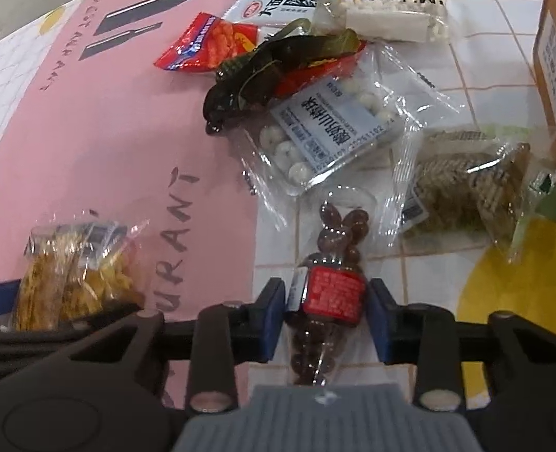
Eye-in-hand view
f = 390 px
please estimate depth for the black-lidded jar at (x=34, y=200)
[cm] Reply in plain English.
I can't spot any black-lidded jar.
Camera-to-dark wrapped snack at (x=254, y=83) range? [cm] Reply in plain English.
I'd estimate 19.8 cm.
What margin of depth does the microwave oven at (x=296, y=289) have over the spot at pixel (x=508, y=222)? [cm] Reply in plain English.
I don't see any microwave oven in this image.
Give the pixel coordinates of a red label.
(x=333, y=287)
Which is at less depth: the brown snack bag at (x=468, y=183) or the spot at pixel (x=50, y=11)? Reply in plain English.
The brown snack bag at (x=468, y=183), by the look of it.
